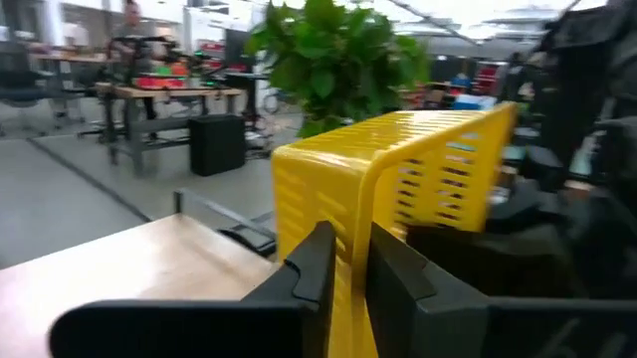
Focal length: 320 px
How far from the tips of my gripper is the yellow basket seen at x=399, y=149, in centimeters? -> 3.5 centimeters
